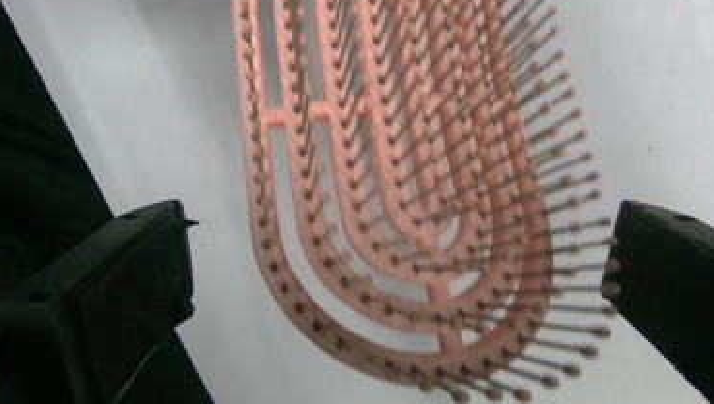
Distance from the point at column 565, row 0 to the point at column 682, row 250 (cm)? That's roughly 12.5 centimeters.
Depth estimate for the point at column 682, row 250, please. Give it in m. Around 0.070 meters.
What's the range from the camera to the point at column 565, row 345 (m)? Maybe 0.180 meters.
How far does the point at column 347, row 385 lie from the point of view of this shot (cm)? Roughly 18.5 centimeters.
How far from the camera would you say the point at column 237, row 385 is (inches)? Estimated at 7.4 inches.
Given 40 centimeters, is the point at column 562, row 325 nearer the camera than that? yes
